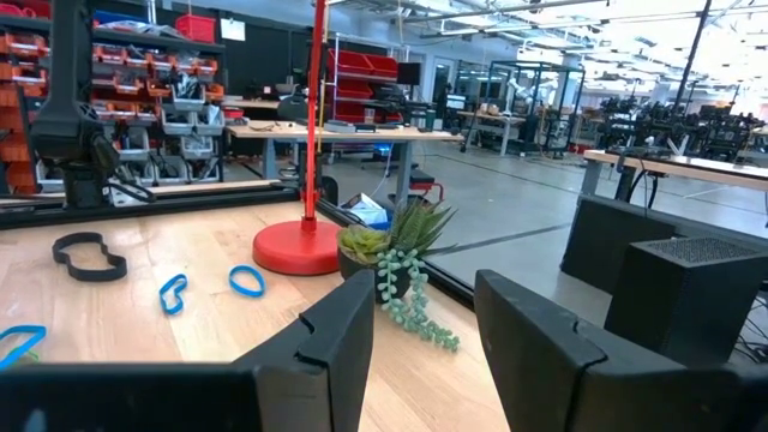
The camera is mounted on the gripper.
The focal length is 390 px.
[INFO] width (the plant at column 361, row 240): 2.3 inches.
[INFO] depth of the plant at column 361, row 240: 17.5 inches.
